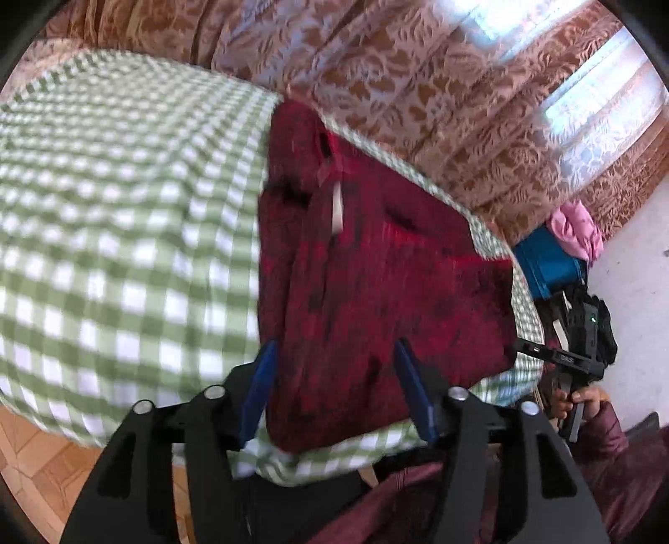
In the comparison between the spot at pixel (x=446, y=420) and the spot at pixel (x=523, y=108), the closer to the camera is the spot at pixel (x=446, y=420).
The range from the camera to the spot at pixel (x=304, y=434) is 13 centimetres.
Between the spot at pixel (x=225, y=423) and the spot at pixel (x=499, y=242), the one that comes first in depth is the spot at pixel (x=225, y=423).
Comparing the spot at pixel (x=233, y=446) and the spot at pixel (x=148, y=374), the smaller distance from the camera belongs to the spot at pixel (x=233, y=446).
The spot at pixel (x=233, y=446) lies at a distance from the spot at pixel (x=304, y=434) of about 8 centimetres.
